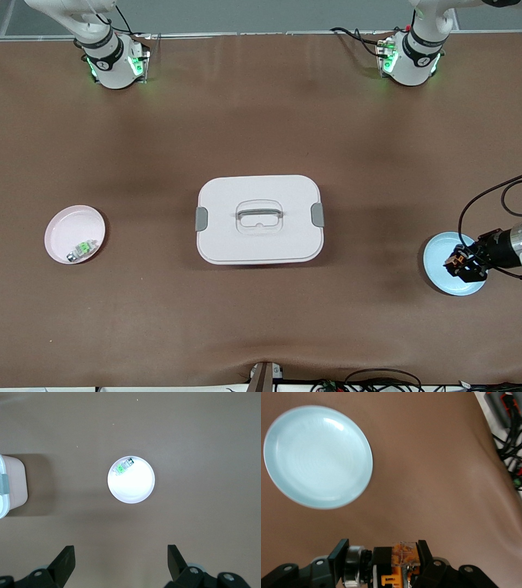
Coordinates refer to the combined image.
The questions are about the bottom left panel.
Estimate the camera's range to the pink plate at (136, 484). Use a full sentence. In this image, the depth of the pink plate at (136, 484) is roughly 62.4 cm.
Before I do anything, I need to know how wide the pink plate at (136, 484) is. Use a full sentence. The width across the pink plate at (136, 484) works out to 18.4 cm.
